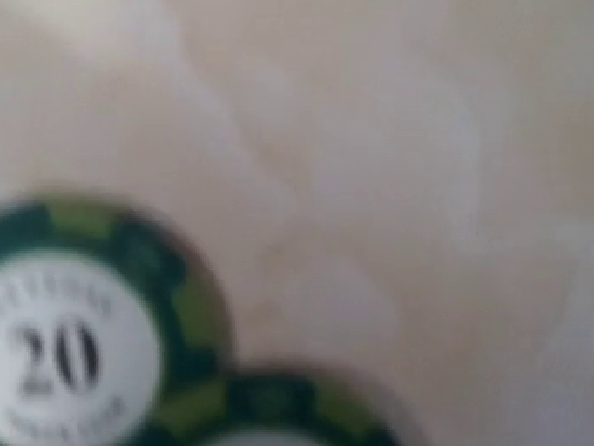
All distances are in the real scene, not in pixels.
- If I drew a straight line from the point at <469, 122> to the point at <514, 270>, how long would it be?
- 1.9 centimetres
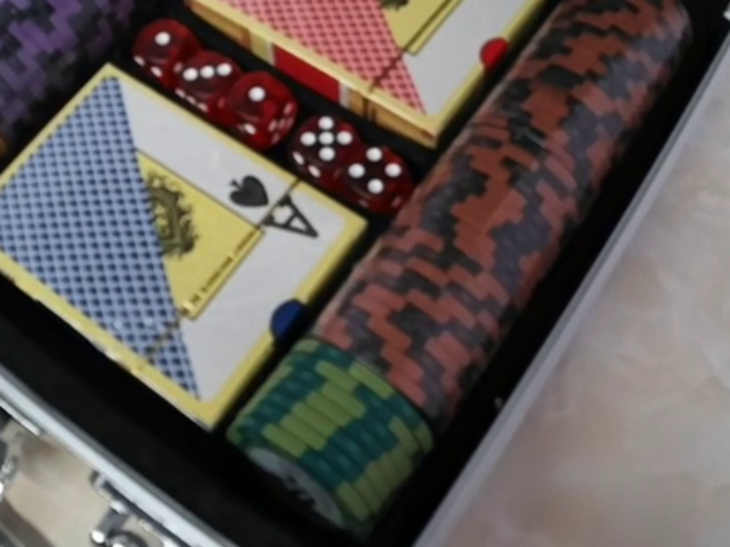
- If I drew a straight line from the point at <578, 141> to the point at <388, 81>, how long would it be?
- 5.7 centimetres
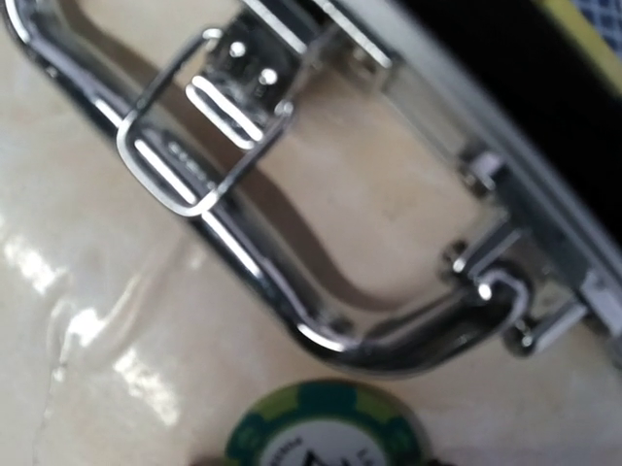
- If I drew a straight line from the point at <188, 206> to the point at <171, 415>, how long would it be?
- 4.5 centimetres
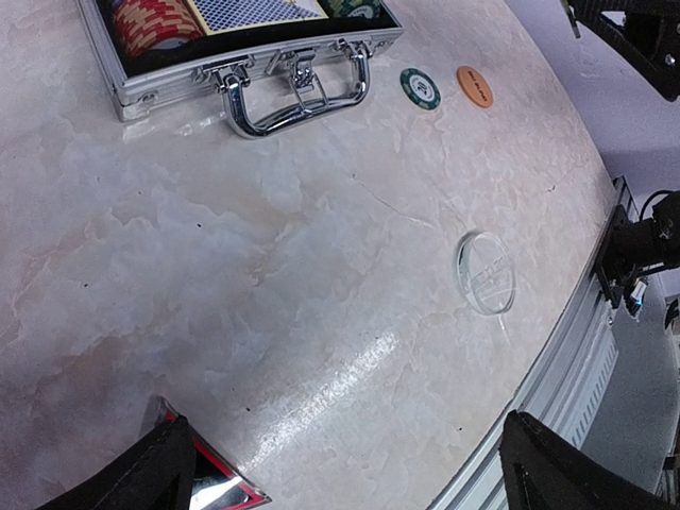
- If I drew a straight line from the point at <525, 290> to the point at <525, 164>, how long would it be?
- 13.6 centimetres
